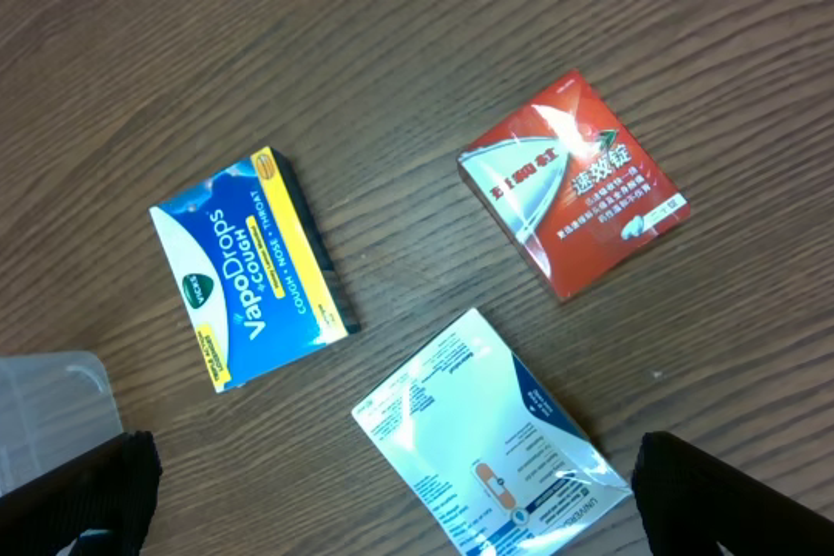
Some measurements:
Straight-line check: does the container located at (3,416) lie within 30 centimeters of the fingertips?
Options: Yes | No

Yes

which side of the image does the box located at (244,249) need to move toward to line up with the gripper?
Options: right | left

right

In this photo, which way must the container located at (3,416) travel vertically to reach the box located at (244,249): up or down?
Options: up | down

up

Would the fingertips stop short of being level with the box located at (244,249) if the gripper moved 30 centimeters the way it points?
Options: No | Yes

No

